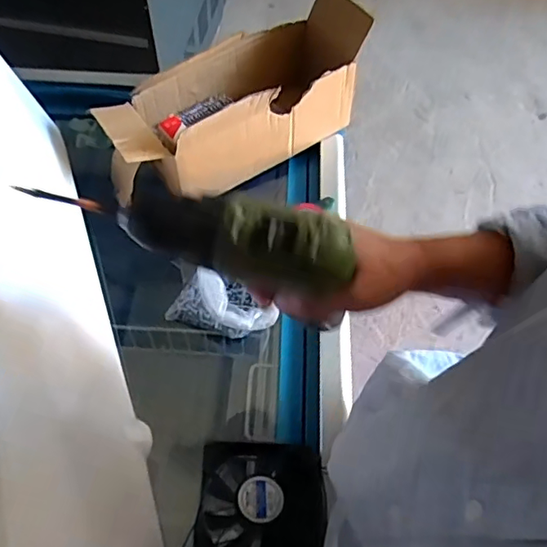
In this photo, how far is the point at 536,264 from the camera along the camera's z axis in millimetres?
398

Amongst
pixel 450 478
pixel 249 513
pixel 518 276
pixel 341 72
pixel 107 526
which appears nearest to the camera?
pixel 450 478

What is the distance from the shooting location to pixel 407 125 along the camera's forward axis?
6.501 ft

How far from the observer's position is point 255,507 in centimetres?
54.0

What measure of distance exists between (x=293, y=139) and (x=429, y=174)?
1220 millimetres

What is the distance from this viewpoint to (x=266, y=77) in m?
0.818

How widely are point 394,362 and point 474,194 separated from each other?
4.949ft

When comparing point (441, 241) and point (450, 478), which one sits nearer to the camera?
point (450, 478)

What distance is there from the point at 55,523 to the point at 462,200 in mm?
1736

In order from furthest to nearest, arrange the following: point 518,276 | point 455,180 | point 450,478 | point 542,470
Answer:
point 455,180 → point 518,276 → point 450,478 → point 542,470

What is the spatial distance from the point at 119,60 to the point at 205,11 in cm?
59.7

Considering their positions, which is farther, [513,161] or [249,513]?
[513,161]

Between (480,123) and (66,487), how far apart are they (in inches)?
77.03

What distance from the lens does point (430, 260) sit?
39.6cm

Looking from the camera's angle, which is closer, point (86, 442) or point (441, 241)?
point (441, 241)

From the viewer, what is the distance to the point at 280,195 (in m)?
0.871

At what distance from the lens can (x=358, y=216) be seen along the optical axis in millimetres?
1817

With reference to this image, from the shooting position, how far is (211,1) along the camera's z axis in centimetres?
204.9

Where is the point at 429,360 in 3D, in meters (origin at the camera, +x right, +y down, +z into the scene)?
(0.158, 0.088, 0.560)

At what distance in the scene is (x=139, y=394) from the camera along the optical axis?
89.7 cm

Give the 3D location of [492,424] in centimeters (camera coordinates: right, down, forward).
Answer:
(11.1, 7.6, 28.2)

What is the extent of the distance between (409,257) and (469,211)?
1621 millimetres

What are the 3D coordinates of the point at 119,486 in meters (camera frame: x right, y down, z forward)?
(-0.131, 0.182, 0.471)
